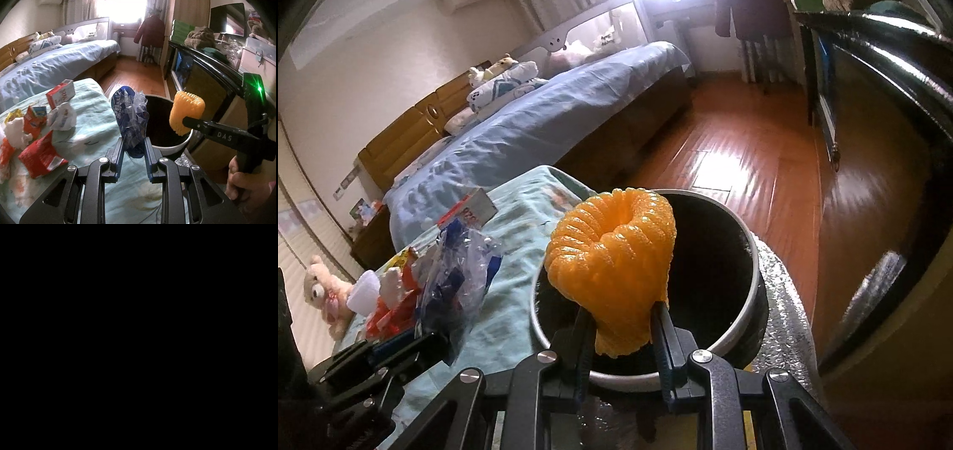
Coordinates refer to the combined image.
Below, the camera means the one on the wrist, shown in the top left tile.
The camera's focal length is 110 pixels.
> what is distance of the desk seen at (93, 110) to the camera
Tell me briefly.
Approximately 236 millimeters.
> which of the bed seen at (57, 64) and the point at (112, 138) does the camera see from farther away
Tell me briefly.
The bed seen at (57, 64), I'd say.
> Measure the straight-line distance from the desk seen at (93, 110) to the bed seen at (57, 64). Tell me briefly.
I get 573 millimeters.
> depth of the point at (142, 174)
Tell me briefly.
The depth is 144 millimeters.
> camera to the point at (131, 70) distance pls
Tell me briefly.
It's roughly 1753 millimeters from the lens.
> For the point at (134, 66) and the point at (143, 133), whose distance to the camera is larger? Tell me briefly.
The point at (134, 66) is deeper.
